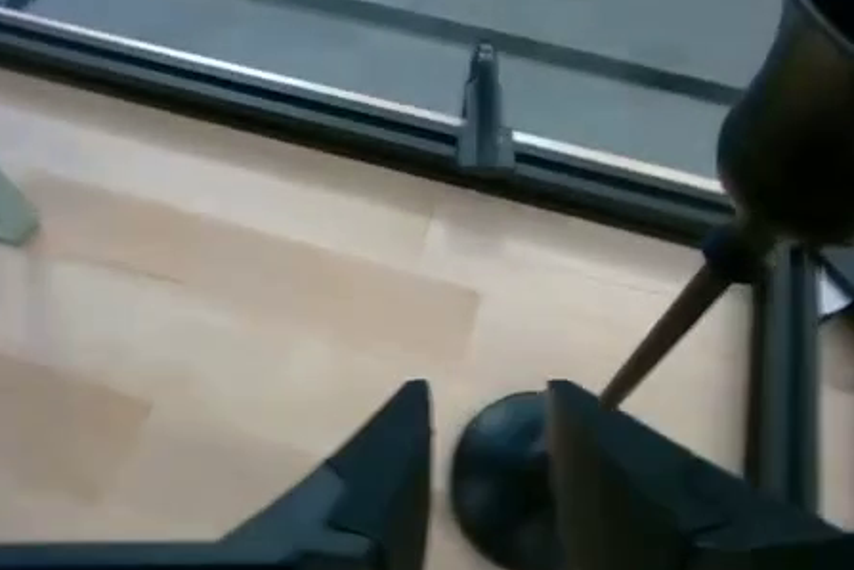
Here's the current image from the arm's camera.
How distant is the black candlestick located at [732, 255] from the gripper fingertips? 4.6 centimeters
